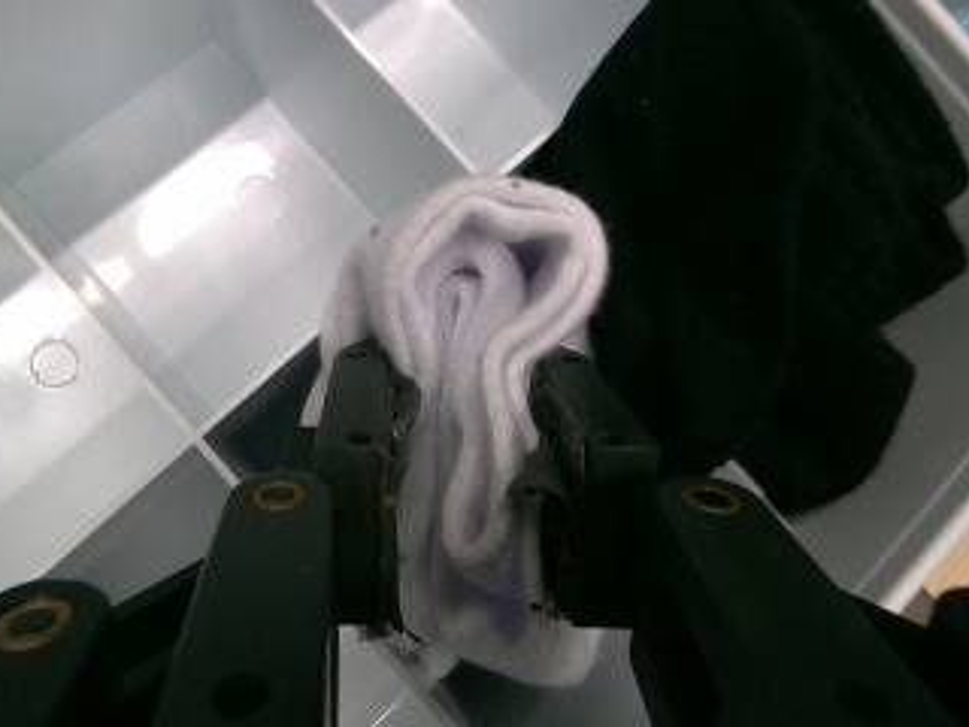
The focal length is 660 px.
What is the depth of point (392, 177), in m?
0.138
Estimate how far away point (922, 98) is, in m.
0.102
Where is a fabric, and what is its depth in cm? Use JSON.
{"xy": [461, 298], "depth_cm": 8.5}
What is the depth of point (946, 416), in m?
0.101
